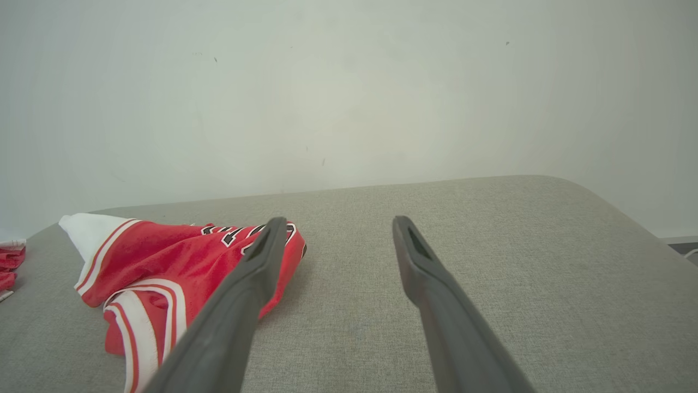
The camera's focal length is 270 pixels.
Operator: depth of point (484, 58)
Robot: 19.4 inches
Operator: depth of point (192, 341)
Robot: 2.4 inches
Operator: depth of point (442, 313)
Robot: 2.6 inches
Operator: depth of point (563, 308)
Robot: 8.9 inches
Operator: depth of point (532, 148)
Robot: 22.0 inches
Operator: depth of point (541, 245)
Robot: 11.6 inches
